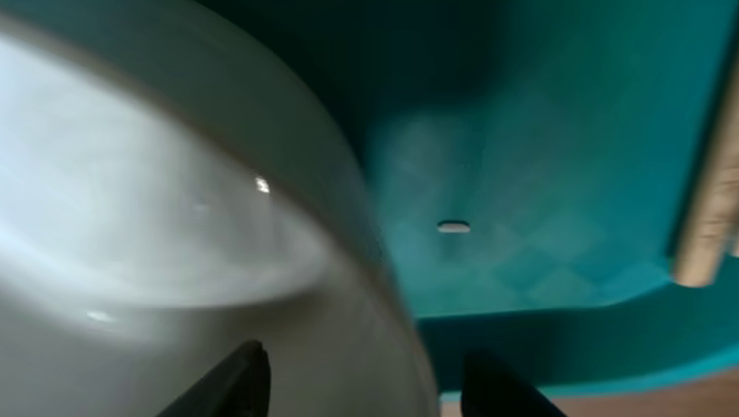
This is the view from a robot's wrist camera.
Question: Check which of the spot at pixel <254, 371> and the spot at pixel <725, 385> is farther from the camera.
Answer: the spot at pixel <725, 385>

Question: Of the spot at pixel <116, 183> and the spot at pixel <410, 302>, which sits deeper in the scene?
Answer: the spot at pixel <410, 302>

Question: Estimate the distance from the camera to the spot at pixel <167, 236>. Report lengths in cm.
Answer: around 9.9 centimetres

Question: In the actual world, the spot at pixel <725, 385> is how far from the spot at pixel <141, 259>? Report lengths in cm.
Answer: around 16.3 centimetres

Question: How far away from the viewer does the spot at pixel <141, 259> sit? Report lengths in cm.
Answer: around 10.3 centimetres

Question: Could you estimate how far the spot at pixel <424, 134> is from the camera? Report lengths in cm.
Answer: around 9.0 centimetres

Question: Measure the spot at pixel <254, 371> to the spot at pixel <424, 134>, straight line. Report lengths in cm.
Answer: around 5.4 centimetres

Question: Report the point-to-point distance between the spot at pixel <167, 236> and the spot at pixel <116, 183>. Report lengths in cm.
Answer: around 1.5 centimetres

